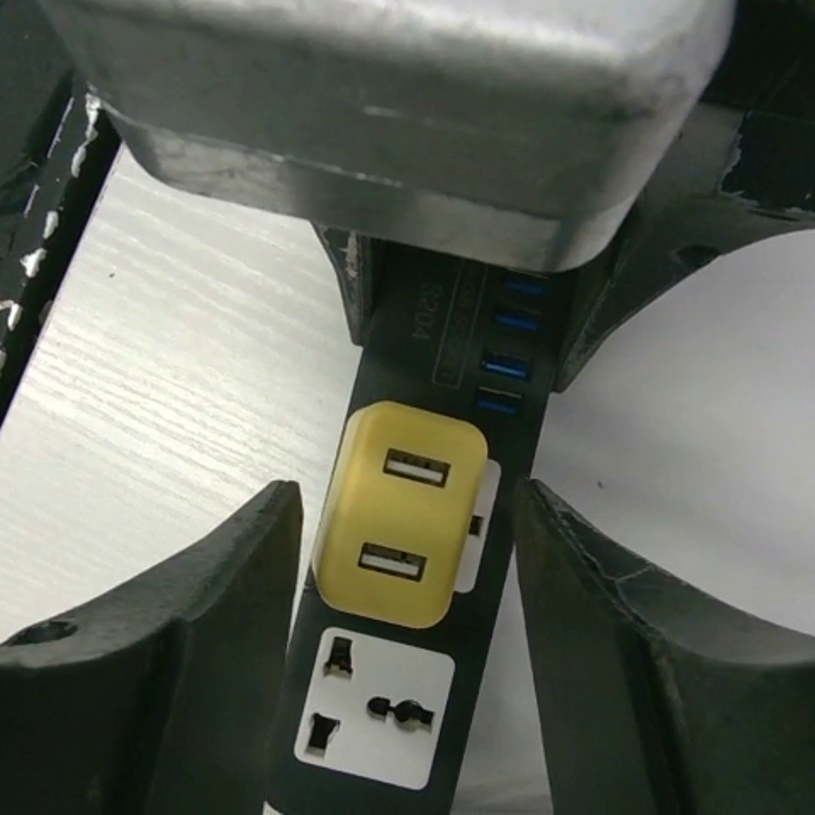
At its longest, the yellow plug near x=413, y=450 measures roughly 40 mm.
Measured across, the yellow plug near x=413, y=450 comes to 27 mm.
